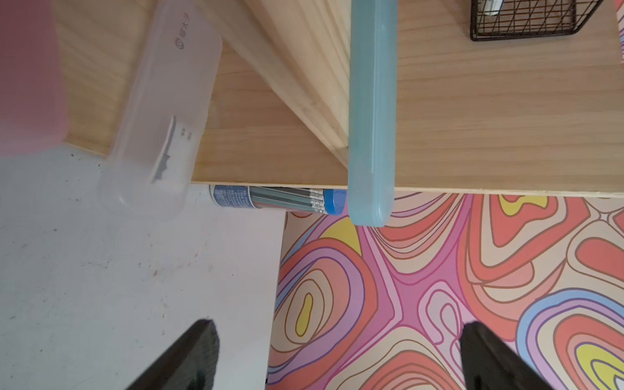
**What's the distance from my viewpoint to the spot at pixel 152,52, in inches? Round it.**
11 inches

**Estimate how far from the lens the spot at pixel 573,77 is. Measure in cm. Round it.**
20 centimetres

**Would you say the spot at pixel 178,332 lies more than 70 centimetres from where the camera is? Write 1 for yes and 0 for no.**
0

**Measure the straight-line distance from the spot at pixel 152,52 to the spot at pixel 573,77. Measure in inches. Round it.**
15 inches

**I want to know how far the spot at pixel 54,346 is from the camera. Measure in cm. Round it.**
29 centimetres

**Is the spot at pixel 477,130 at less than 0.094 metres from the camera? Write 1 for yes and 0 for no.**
0

